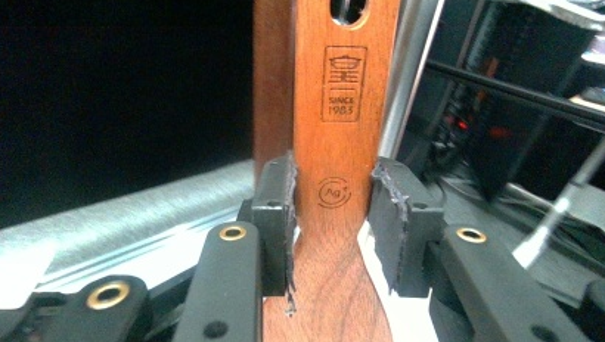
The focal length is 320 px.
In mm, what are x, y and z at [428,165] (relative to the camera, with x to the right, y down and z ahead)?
(674, -28, 1715)

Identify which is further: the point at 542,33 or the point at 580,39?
the point at 542,33

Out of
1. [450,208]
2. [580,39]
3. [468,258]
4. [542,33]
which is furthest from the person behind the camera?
[450,208]

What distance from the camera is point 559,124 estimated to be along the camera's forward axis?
169.3cm

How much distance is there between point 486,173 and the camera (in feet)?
5.611

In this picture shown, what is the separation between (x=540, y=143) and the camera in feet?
5.870

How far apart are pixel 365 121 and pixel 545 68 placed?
168.3cm

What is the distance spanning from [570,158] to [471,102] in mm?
573

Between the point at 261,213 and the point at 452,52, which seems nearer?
the point at 261,213

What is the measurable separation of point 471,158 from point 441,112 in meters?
0.743

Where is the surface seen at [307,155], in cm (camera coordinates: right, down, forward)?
(0.1, -0.4, 9.2)

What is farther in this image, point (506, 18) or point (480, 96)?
point (480, 96)

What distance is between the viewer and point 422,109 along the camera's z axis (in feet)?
4.856

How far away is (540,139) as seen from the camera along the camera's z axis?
178.4cm

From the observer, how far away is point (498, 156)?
1621 mm

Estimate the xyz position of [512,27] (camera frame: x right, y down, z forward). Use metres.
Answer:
(1.076, -0.737, 1.631)

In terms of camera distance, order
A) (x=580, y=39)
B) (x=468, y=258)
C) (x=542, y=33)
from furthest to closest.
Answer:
(x=542, y=33), (x=580, y=39), (x=468, y=258)

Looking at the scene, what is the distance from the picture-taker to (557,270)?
1441 millimetres

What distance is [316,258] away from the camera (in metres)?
0.103

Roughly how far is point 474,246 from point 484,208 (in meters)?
1.969

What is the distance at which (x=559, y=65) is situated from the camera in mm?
1261

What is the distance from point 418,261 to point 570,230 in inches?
84.39

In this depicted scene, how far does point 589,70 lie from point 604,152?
31.8 cm
